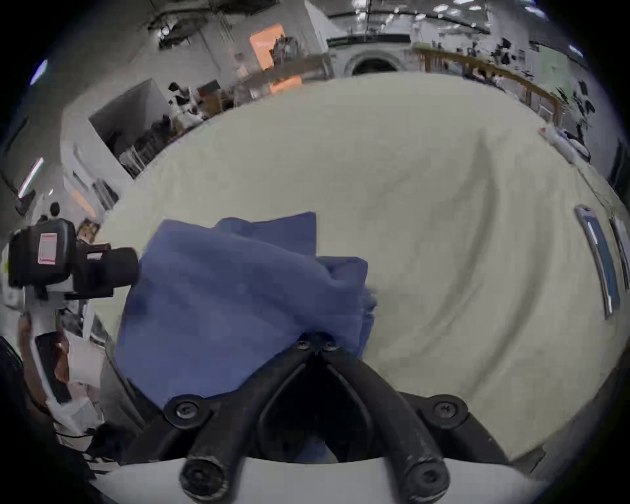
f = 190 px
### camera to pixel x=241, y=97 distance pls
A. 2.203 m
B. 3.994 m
B

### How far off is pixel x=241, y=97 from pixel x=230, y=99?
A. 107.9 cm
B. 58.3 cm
B

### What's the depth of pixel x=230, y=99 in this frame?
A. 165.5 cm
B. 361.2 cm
B

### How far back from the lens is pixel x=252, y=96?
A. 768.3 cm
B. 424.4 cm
B

